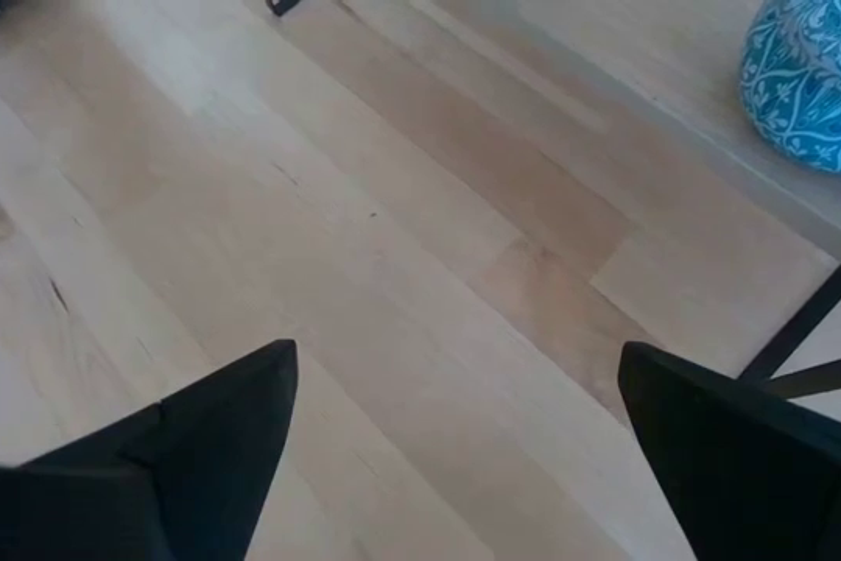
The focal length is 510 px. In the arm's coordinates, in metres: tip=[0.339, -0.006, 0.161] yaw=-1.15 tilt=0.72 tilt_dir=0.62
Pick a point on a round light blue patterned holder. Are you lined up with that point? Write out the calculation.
Round light blue patterned holder: at (829, 67)
Spot straight below the gripper: (491, 422)
Gap right in the image ≈ 0.085 m
Gap up in the image ≈ 0.065 m
Image right, in the arm's axes = (cos(yaw), sin(yaw)) = (cos(-1.15), sin(-1.15)) = (0.408, -0.913)
Image up, in the arm's axes = (-sin(yaw), cos(yaw)) = (0.913, 0.408)
Move = gap right · image right + gap up · image up = 0.085 · (0.408, -0.913) + 0.065 · (0.913, 0.408) = (0.094, -0.051) m
Target = tip + move = (0.339, -0.006) + (0.094, -0.051) = (0.433, -0.057) m
Length of the move = √(0.094² + (-0.051)²) = 0.107 m
Lined up (within 0.02 m)? 0.107 ≥ 0.02, so no
